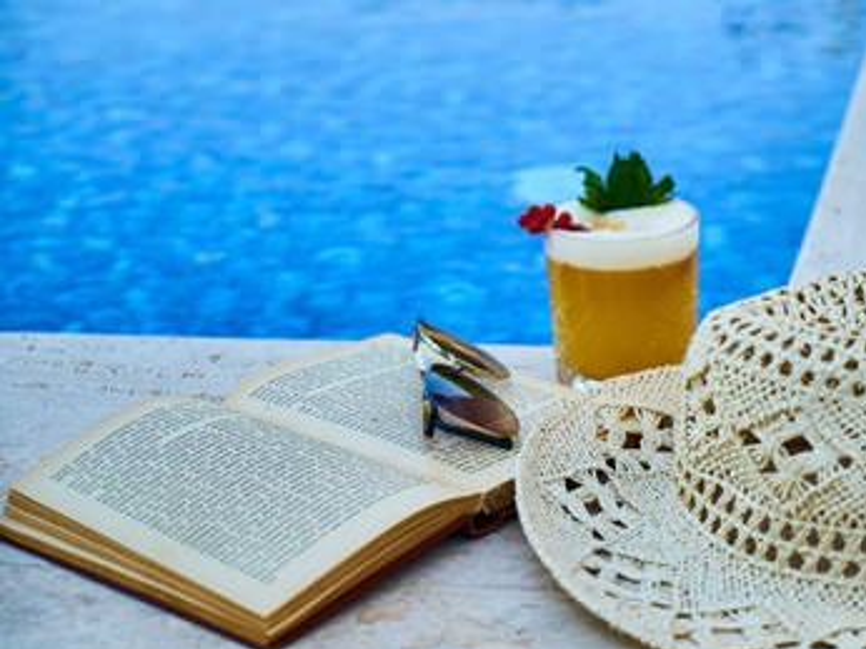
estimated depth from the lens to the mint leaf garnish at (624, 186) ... 1.24 meters
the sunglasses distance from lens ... 1.18 meters
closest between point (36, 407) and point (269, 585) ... Point (269, 585)
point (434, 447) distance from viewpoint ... 1.15 meters
